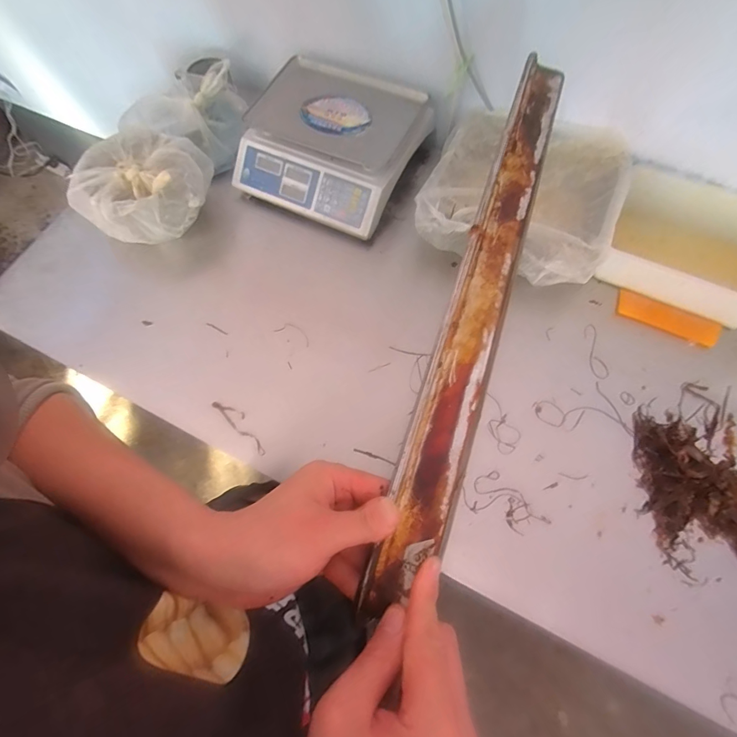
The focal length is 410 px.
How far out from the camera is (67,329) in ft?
2.79

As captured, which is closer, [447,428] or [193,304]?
[447,428]

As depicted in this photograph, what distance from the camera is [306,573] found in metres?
0.24

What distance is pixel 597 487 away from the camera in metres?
0.66

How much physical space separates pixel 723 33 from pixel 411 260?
605 millimetres

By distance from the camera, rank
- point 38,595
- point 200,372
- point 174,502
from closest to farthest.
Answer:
point 38,595, point 174,502, point 200,372

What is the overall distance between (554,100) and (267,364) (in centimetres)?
58.3

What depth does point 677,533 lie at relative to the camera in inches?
24.81

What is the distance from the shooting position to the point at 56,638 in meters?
0.19

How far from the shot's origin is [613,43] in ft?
2.34

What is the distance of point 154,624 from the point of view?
0.25 m

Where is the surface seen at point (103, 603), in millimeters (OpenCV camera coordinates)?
(-148, 131, 229)

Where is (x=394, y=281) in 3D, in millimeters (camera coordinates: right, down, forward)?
(55, -180, 854)

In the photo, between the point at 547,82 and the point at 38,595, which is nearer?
the point at 38,595

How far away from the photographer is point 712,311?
733 millimetres

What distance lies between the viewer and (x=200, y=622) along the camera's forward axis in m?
0.28

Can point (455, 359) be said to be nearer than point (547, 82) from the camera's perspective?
Yes

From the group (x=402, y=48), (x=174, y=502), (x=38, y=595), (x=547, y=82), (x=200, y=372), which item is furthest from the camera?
(x=402, y=48)

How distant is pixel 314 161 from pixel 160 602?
2.661 feet

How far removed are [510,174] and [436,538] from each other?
0.34 meters

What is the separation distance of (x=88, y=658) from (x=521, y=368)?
0.69m

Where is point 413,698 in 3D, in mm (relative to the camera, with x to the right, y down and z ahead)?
(23, 171, 213)

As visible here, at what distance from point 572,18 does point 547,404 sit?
0.67m
